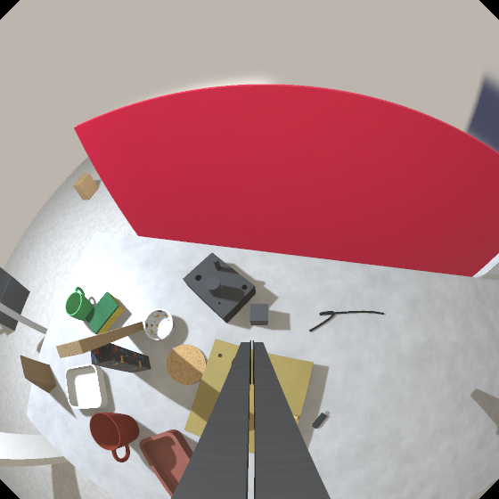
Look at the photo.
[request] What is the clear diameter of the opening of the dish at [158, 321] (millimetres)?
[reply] 68 millimetres.
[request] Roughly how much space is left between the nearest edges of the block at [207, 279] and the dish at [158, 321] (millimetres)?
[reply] 77 millimetres.
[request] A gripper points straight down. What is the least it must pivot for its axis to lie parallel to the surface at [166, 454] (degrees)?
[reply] 90 degrees.
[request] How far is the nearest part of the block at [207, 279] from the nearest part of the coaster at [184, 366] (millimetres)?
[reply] 84 millimetres.
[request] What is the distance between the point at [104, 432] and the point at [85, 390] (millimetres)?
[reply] 138 millimetres.
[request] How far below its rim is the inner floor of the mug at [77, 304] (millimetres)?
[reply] 58 millimetres.
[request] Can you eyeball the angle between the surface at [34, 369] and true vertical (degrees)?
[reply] 0 degrees.
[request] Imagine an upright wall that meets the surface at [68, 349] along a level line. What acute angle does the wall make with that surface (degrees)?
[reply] 64 degrees.
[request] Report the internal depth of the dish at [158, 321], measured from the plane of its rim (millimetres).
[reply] 22 millimetres.
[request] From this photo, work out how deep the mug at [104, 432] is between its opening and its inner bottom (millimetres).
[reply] 81 millimetres.
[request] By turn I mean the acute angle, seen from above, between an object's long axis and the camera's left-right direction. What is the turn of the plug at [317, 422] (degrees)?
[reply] 50 degrees.
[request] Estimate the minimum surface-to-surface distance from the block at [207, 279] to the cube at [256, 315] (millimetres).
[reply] 18 millimetres.
